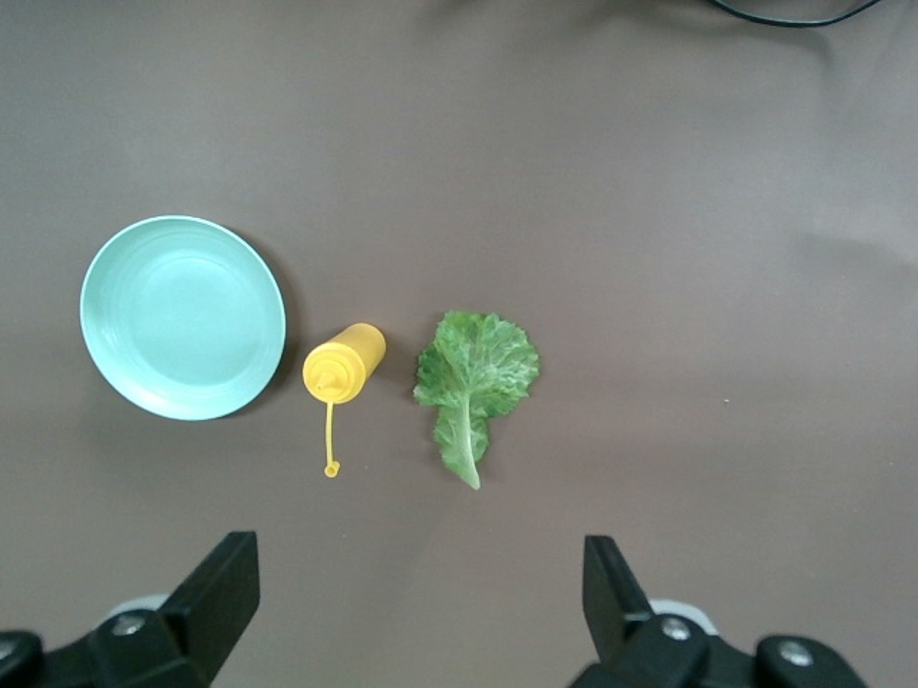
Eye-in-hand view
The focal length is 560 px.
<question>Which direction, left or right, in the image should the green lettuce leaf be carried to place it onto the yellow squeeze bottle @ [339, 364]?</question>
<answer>Left.</answer>
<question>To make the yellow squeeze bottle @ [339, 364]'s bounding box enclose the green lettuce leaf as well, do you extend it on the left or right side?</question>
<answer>Right.</answer>
